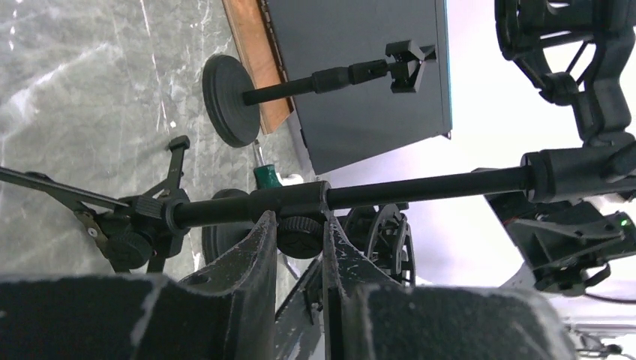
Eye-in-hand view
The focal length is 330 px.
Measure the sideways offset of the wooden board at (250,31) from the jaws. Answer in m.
0.091 metres to the left or so.

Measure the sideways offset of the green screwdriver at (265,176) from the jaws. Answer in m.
0.064 metres to the left or so.

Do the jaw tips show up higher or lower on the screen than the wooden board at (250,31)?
The jaw tips are lower in the image.

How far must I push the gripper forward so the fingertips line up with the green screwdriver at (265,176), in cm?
Estimated 19.6 centimetres.

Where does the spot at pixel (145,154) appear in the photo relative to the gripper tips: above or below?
The spot at pixel (145,154) appears above the gripper tips in the photo.

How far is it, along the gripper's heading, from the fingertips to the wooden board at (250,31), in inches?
It's 14.6 inches.

